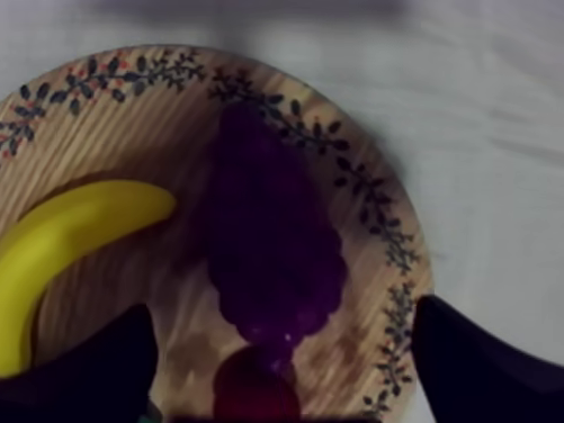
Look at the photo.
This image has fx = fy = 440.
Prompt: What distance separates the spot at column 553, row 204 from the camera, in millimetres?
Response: 264 mm

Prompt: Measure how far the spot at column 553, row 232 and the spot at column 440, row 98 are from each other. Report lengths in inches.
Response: 5.3 in

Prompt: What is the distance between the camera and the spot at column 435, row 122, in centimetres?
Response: 23.4 cm

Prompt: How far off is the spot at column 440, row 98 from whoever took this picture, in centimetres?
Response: 23.3 cm

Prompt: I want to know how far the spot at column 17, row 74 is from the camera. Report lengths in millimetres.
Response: 182 mm

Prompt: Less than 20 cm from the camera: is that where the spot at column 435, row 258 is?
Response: No

